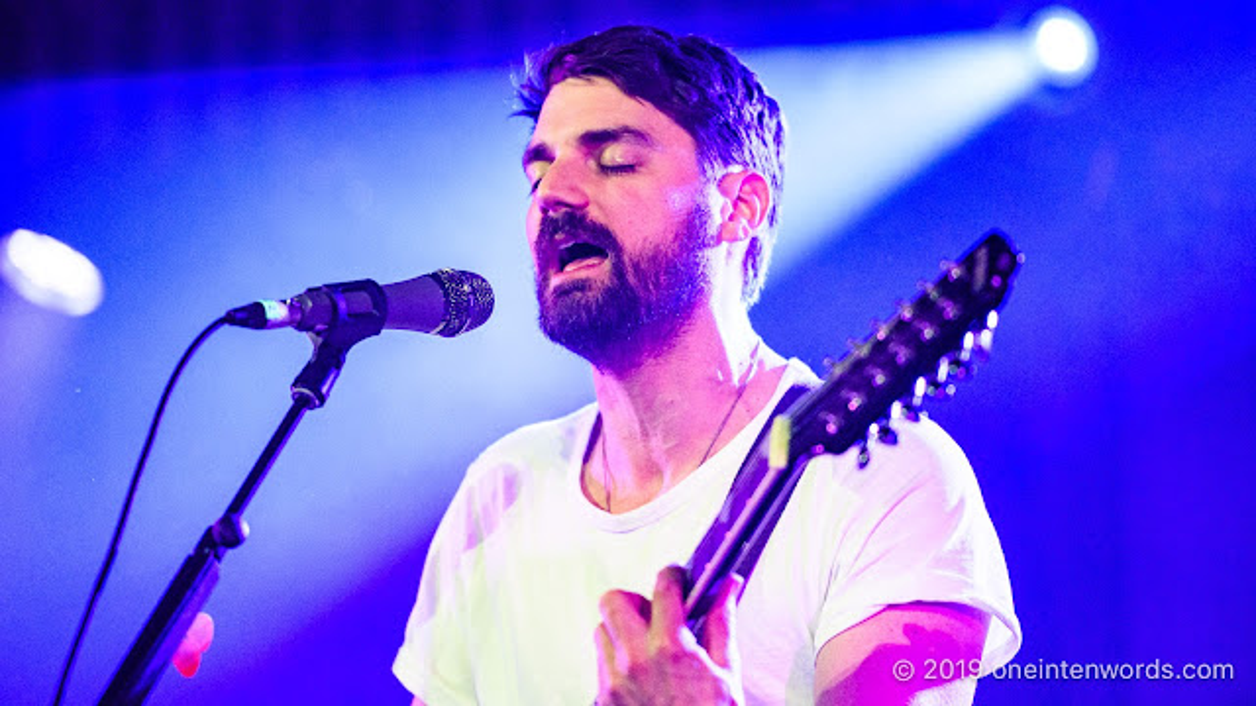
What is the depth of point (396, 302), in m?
3.012
